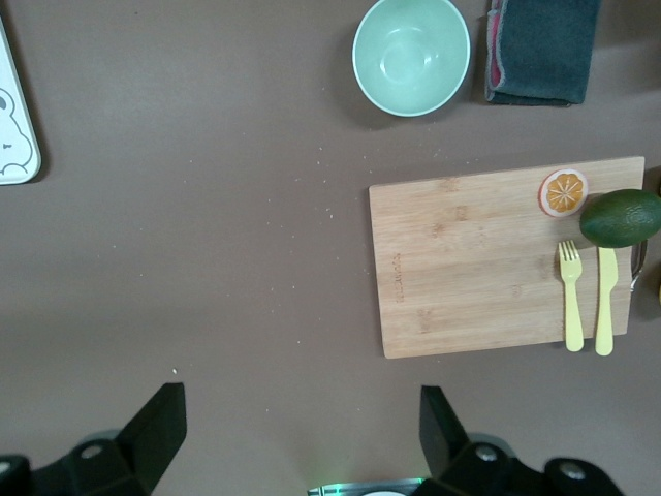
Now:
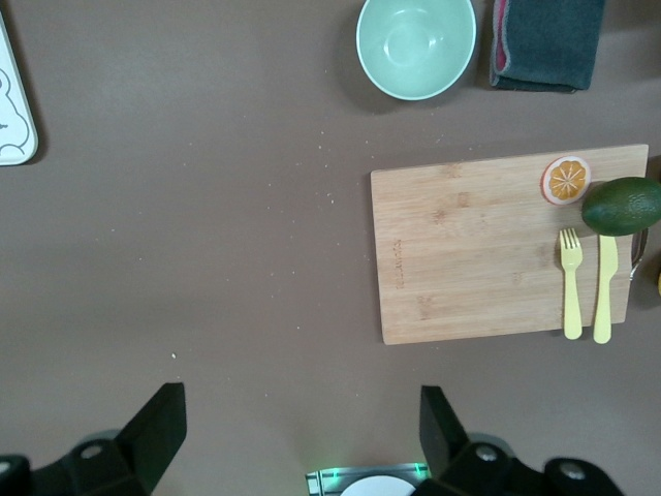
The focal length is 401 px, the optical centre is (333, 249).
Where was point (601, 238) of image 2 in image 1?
[600, 250]
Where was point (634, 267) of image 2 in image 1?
[634, 278]
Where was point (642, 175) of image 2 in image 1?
[639, 187]
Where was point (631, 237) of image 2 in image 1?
[630, 248]
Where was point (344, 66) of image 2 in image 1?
[341, 84]
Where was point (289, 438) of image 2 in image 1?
[291, 454]
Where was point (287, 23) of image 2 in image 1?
[285, 42]
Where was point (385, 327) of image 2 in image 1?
[386, 340]
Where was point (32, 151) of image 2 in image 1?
[35, 170]
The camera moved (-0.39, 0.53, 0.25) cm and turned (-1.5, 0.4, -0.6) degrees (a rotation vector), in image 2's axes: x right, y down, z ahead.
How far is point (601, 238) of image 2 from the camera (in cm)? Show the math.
In image 1: (600, 250)
Lens distortion: small
Without the rotation = (600, 250) rotated by (1.5, -0.4, 0.6) degrees = (596, 242)
Shift in x = 596 - 601 = -5 px, too small to triangulate
Estimated depth ≈ 49.7 cm
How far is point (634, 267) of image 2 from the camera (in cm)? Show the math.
In image 1: (634, 278)
Lens distortion: small
Without the rotation = (634, 278) rotated by (1.5, -0.4, 0.6) degrees = (629, 270)
Shift in x = 629 - 634 = -5 px, too small to triangulate
Estimated depth ≈ 51.7 cm
